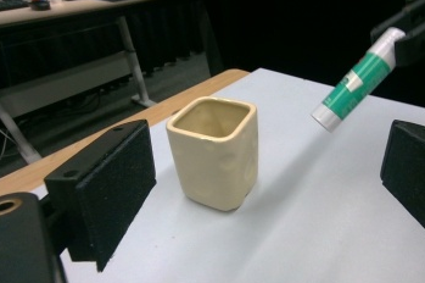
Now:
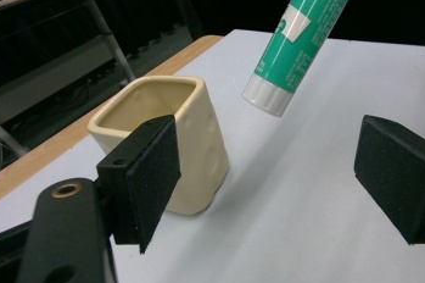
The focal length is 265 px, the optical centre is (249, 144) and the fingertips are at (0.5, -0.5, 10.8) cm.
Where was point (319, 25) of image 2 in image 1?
[367, 85]
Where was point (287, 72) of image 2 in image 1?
[343, 107]
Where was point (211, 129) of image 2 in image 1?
[254, 144]
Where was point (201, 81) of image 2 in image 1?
[254, 106]
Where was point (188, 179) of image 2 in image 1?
[231, 181]
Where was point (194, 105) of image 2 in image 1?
[249, 123]
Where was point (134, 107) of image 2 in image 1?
[193, 119]
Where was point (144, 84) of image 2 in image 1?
[205, 102]
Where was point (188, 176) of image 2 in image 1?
[234, 176]
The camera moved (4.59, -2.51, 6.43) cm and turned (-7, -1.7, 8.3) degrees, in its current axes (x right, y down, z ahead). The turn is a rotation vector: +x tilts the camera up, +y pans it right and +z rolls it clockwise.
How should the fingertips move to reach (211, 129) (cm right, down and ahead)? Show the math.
In image 1: (254, 144)
Lens distortion: small
With the camera's turn undone = (254, 144) rotated by (7, 1.7, -8.3) degrees = (260, 110)
Parallax in x = 260 - 211 = 49 px
Pixels from centre = 260 - 249 = 11 px
Depth = (focal length * move right - pixels from centre * move ahead) / parallax = (265 * 4.59 - 11 * 6.43) / 49 = (1216.35 - 70.73) / 49 = 1145.62 / 49 = 23.4 cm
Right of the camera = (x - centre x) * depth / focal length = (211 - 249) * 23.4 / 265 = -3.4 cm
Down from the camera = (y - centre y) * depth / focal length = (129 - 144) * 23.4 / 265 = -1.3 cm
From the fingertips = (right, down, depth) - fingertips = (-3.4, -1.3, 23.4) - (0.5, -0.5, 10.8) = (-3.9, -0.8, 12.6) cm
Between the fingers? no
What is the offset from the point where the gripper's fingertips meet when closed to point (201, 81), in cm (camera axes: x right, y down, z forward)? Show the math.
In image 1: (254, 106)
Lens distortion: small
With the camera's turn undone = (254, 106) rotated by (7, 1.7, -8.3) degrees = (254, 71)
Parallax in x = 254 - 201 = 53 px
Pixels from centre = 254 - 249 = 5 px
Depth = (focal length * move right - pixels from centre * move ahead) / parallax = (265 * 4.59 - 5 * 6.43) / 53 = (1216.35 - 32.15) / 53 = 1184.2 / 53 = 22.3 cm
Right of the camera = (x - centre x) * depth / focal length = (201 - 249) * 22.3 / 265 = -4.0 cm
Down from the camera = (y - centre y) * depth / focal length = (81 - 144) * 22.3 / 265 = -5.3 cm
From the fingertips = (right, down, depth) - fingertips = (-4.0, -5.3, 22.3) - (0.5, -0.5, 10.8) = (-4.5, -4.8, 11.5) cm
Between the fingers? no
